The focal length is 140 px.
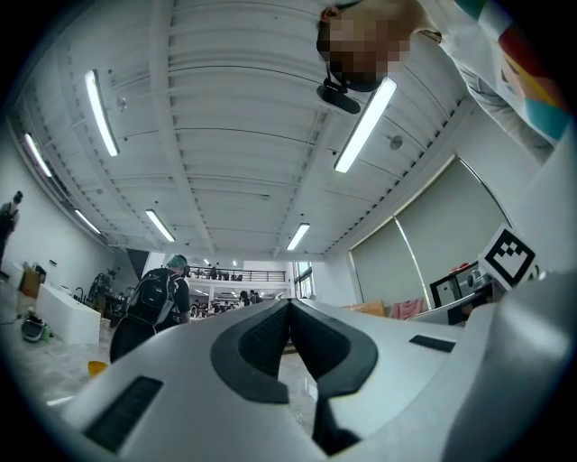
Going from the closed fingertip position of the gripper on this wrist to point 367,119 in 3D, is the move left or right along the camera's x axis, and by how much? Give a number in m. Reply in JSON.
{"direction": "right", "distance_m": 0.788}

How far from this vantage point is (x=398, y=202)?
225.8cm

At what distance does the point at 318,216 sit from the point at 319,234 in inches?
32.70

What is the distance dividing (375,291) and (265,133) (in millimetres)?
3842

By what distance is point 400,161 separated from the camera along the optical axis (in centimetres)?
173.6

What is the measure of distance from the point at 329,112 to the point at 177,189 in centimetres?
261.1

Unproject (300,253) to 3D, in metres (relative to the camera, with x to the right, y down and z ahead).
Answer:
(0.481, 0.693, 4.594)

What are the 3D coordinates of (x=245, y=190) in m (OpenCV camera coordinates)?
(-0.689, -0.709, 2.205)

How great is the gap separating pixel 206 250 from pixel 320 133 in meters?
4.182

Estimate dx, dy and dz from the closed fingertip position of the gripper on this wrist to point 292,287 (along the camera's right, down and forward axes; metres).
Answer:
(0.219, 2.001, 4.818)

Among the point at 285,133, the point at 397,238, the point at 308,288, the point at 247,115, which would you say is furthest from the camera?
the point at 308,288

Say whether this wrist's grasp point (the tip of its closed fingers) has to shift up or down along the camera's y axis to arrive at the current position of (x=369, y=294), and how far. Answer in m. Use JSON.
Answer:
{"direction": "down", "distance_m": 1.519}

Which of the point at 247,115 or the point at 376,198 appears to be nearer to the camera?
the point at 247,115

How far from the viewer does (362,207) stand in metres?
2.765

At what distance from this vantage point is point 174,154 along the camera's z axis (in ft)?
4.528

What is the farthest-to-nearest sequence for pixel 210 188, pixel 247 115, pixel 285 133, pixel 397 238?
pixel 397 238
pixel 210 188
pixel 285 133
pixel 247 115

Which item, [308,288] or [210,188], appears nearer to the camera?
[210,188]

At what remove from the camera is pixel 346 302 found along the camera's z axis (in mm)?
3518

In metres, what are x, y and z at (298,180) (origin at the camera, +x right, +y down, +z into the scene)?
(0.198, -0.834, 2.111)

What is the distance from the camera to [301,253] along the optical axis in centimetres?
460.3

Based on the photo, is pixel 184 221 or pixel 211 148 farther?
pixel 184 221

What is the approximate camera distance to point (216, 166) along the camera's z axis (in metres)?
1.748

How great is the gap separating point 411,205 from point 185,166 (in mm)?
4041

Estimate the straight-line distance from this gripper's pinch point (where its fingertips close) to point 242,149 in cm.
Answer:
195.2

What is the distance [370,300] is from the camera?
2.904 m

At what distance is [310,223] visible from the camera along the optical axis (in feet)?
10.361

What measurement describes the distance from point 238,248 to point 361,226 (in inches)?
140.09
